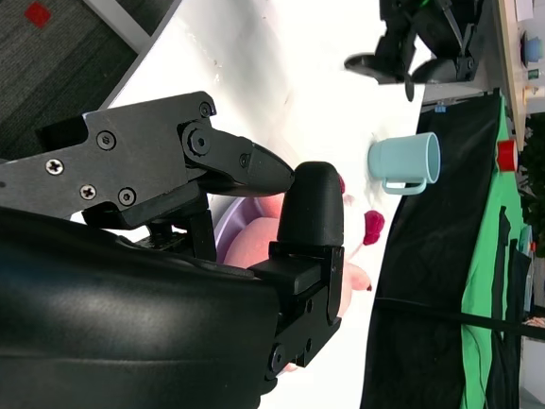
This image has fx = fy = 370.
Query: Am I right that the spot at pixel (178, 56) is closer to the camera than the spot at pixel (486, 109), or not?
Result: Yes
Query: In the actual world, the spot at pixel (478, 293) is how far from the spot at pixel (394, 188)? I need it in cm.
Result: 59.4
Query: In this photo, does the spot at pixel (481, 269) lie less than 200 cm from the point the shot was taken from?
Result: Yes
